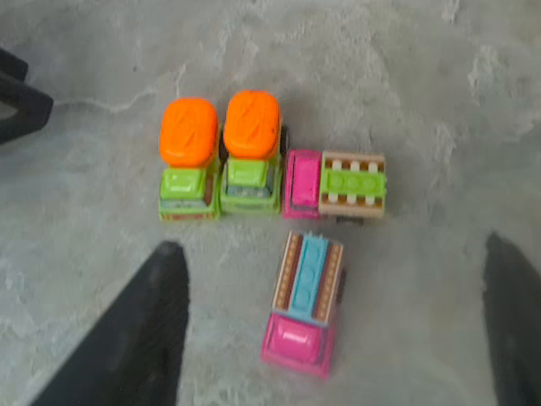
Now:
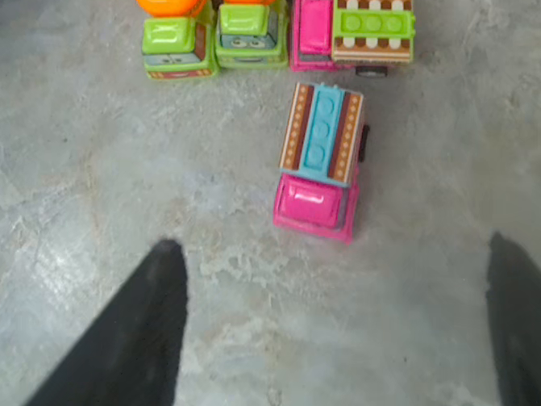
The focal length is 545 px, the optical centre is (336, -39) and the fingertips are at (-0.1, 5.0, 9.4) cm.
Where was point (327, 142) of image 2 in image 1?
[312, 286]
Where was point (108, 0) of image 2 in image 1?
[127, 144]
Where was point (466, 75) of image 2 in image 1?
[428, 227]
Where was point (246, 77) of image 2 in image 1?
[242, 221]
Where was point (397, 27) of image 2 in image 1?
[373, 187]
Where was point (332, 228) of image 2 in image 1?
[312, 365]
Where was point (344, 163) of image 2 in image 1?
[326, 305]
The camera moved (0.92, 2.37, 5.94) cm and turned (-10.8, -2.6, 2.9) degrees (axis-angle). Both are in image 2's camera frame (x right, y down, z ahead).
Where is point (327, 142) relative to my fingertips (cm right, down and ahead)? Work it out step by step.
Same point in image 1: (312, 286)
Lens distortion: small
Without the rotation = (312, 286) rotated by (10.8, 2.6, -2.9) degrees = (350, 160)
Shift in x = 350 - 327 = 23 px
Pixels from centre = 350 - 336 = 14 px
Depth = (focal length · move right - pixels from centre · move ahead) / shift = (545 · 0.92 - 14 · 5.94) / 23 = (501.4 - 83.16) / 23 = 418.24 / 23 = 18.2 cm
Right of the camera ≈ -0.3 cm
Down from the camera ≈ 5.7 cm
From the fingertips = (right, down, depth) - fingertips = (-0.3, 5.7, 18.2) - (-0.1, 5.0, 9.4) = (-0.2, 0.7, 8.8) cm
Is that point where the fingertips would close? no
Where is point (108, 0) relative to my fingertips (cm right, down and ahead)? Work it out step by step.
Same point in image 1: (127, 144)
Lens distortion: small
Without the rotation = (127, 144) rotated by (10.8, 2.6, -2.9) degrees = (170, 42)
Shift in x = 170 - 108 = 62 px
Pixels from centre = 170 - 336 = -166 px
Depth = (focal length · move right - pixels from centre · move ahead) / shift = (545 · 0.92 - (-166) · 5.94) / 62 = (501.4 - (-986.04)) / 62 = 1487.44 / 62 = 24.0 cm
Right of the camera = (x - centre x) · depth / focal length = (108 - 336) · 24.0 / 545 = -10.0 cm
Down from the camera = (y - centre y) · depth / focal length = (0 - (-39)) · 24.0 / 545 = 1.7 cm
From the fingertips = (right, down, depth) - fingertips = (-10.0, 1.7, 24.0) - (-0.1, 5.0, 9.4) = (-9.9, -3.3, 14.6) cm
Is that point where the fingertips would close? no
